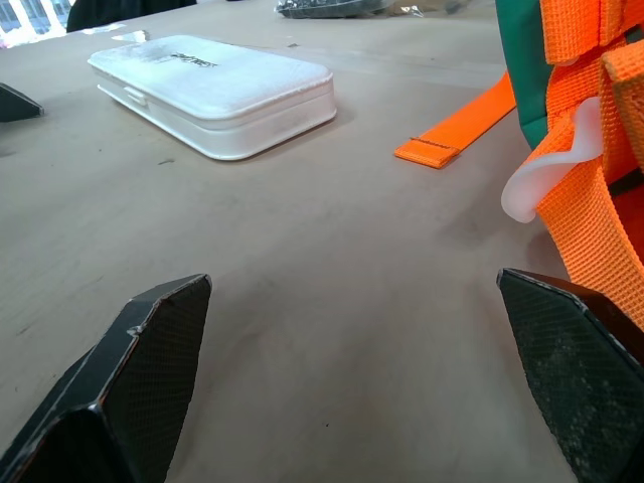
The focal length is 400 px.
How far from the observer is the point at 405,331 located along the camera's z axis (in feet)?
0.357

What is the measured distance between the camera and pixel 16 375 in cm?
10.7

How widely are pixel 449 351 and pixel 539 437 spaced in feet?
0.087

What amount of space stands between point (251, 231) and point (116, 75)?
0.175 metres

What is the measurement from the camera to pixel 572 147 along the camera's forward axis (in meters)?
0.101

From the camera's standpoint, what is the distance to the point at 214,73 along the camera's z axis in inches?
8.56

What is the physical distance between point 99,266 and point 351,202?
0.097 metres

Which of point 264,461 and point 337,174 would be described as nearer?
point 264,461

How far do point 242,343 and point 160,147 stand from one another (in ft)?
0.501

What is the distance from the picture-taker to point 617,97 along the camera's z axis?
7.8 centimetres

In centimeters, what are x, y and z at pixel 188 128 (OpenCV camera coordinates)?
(-6.4, -5.7, 19.9)

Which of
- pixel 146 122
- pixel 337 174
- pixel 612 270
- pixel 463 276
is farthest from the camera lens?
pixel 146 122

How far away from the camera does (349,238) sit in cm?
14.1

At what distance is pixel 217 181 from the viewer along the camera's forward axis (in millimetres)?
182

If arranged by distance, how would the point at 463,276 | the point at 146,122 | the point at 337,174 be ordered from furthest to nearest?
the point at 146,122
the point at 337,174
the point at 463,276

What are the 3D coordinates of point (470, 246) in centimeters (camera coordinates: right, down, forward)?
(5.1, 0.2, 13.2)

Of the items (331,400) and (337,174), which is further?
(337,174)

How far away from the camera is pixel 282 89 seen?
0.192m

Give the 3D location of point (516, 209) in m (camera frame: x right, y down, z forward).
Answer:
(0.057, -0.009, 0.112)

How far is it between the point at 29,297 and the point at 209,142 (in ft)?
0.331

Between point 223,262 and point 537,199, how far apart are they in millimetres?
99

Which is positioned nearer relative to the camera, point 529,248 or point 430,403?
point 430,403

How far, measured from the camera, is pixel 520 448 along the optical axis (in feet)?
0.274
